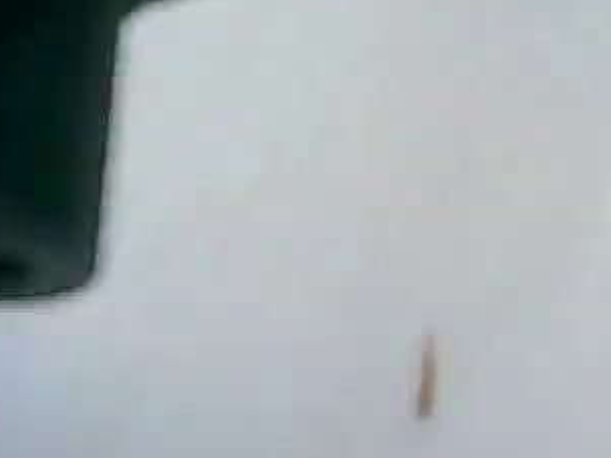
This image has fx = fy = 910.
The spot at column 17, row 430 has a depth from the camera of 7.9 cm.
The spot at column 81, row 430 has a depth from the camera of 7.9 cm.
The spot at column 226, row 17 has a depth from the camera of 8.2 cm.
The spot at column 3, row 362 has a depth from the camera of 7.9 cm.
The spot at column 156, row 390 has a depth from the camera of 8.0 cm.
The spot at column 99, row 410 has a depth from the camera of 7.9 cm.
